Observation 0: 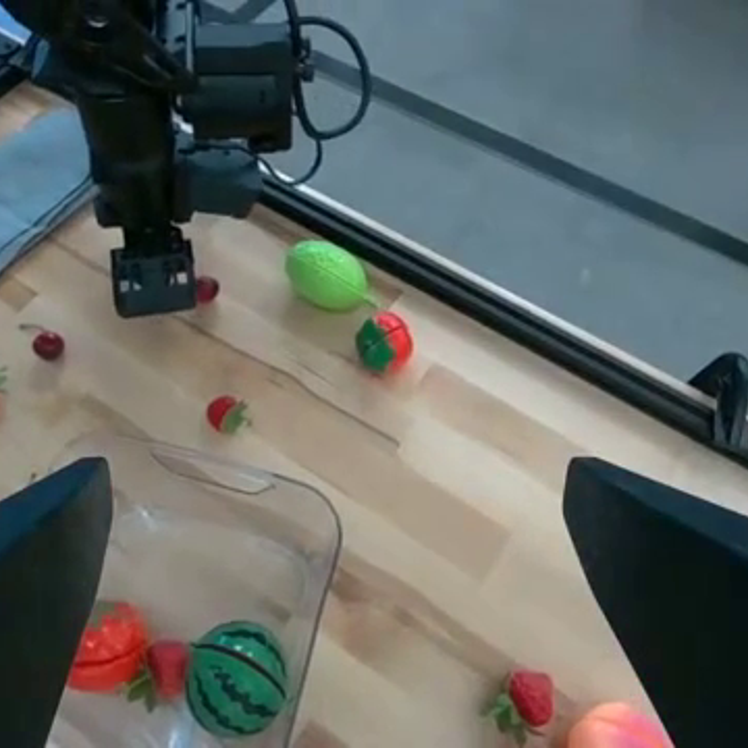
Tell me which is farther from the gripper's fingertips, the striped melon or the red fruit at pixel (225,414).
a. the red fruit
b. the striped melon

a

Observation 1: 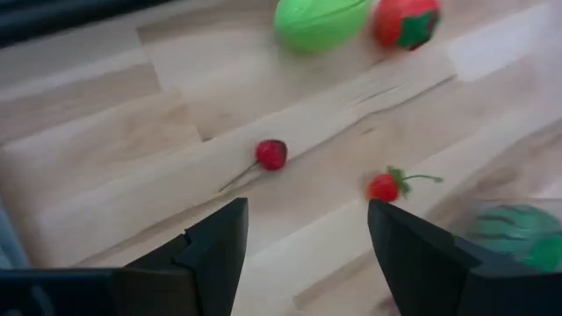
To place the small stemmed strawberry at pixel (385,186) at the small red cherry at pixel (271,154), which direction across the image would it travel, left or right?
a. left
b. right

a

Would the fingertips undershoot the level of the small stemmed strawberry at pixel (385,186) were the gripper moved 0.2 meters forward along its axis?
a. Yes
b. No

b

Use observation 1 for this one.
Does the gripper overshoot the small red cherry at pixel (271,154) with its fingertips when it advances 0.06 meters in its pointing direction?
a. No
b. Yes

a

